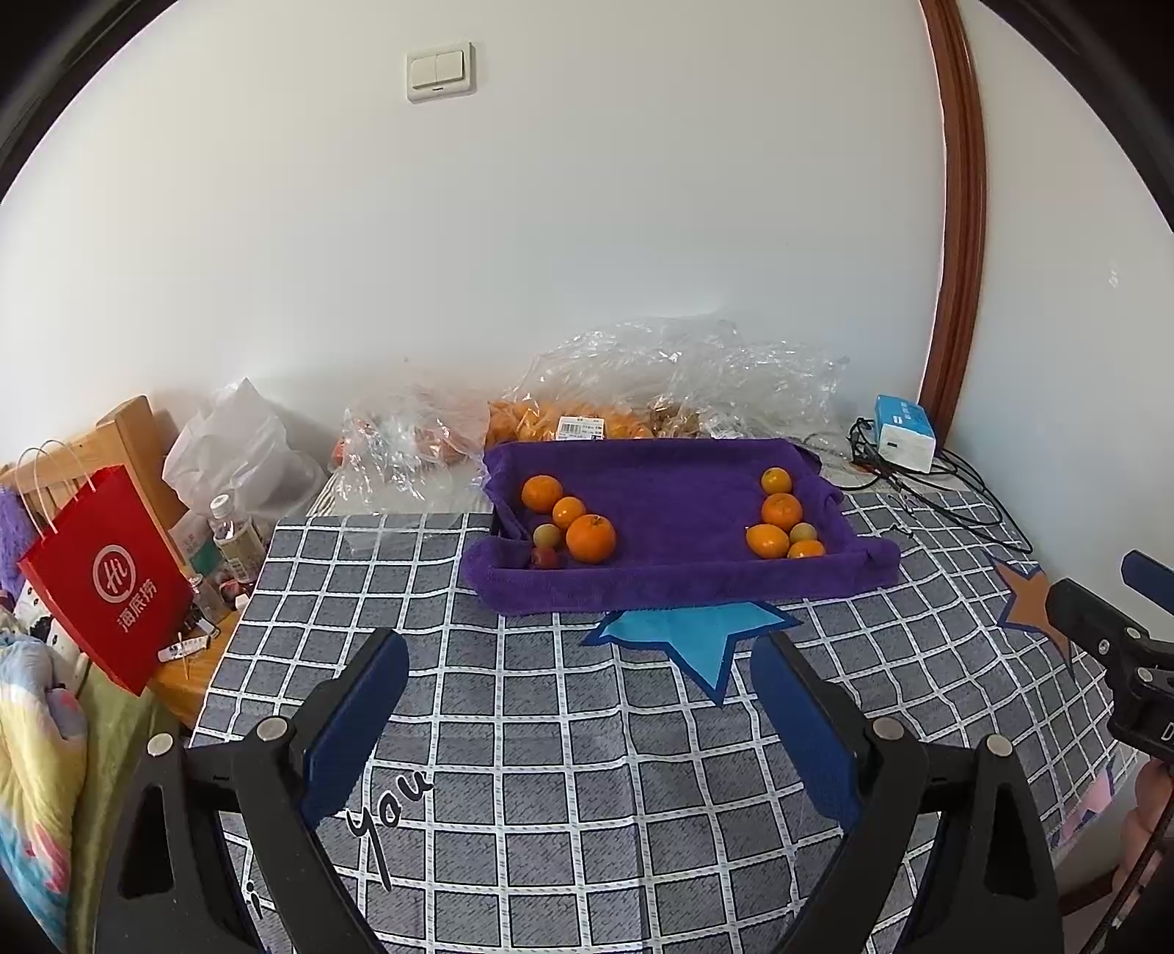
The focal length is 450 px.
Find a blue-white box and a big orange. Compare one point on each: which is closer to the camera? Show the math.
Blue-white box: at (907, 442), depth ≈ 50.5 cm
Big orange: at (593, 534), depth ≈ 37.2 cm
Compare the depths: 37.2 < 50.5
Answer: big orange
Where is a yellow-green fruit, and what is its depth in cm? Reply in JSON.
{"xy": [548, 534], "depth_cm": 39.1}
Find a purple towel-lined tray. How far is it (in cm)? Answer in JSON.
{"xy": [682, 505], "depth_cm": 45.3}
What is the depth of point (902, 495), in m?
0.461
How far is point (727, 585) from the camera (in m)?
0.341
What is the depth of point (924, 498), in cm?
45.9
